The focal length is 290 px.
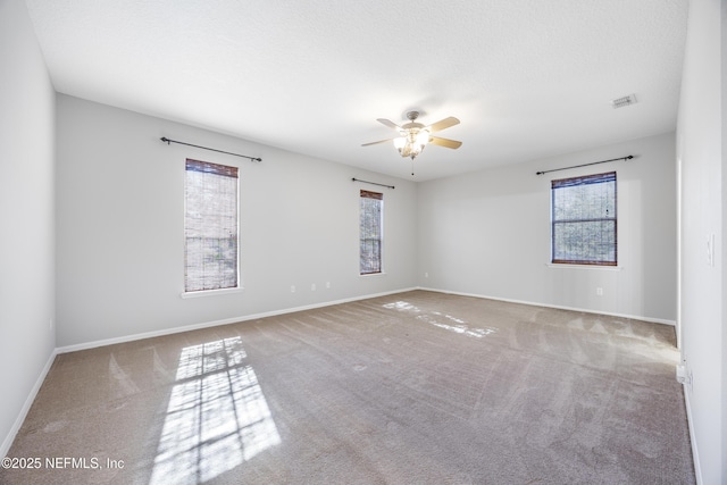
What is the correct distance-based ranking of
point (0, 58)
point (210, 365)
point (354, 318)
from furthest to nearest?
1. point (354, 318)
2. point (210, 365)
3. point (0, 58)

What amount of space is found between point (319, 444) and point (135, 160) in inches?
155

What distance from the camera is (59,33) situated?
233 centimetres

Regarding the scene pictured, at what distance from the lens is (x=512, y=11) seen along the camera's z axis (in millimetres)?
2072

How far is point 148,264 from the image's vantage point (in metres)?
3.78

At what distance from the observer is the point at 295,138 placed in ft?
15.0

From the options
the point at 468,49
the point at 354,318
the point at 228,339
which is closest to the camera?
the point at 468,49

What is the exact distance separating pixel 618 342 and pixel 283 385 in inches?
156

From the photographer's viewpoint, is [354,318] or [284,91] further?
[354,318]

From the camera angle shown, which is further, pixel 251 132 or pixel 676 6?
pixel 251 132

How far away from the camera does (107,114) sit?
11.6ft

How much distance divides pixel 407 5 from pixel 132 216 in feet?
12.5

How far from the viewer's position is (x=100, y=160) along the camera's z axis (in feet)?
11.4

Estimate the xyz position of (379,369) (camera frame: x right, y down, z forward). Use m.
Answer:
(0.16, 1.24, 2.88)

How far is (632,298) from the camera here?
4652mm

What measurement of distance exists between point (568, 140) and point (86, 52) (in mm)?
5986

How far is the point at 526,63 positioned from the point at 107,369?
486 centimetres

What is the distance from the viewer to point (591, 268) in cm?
504

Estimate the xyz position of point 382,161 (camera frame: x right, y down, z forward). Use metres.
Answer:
(0.37, -1.60, 5.84)

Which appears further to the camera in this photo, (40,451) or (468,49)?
(468,49)

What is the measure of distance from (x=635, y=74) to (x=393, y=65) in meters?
2.33

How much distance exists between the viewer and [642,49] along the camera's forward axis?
8.04ft

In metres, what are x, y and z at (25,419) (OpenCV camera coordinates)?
(-2.35, 1.23, 2.04)
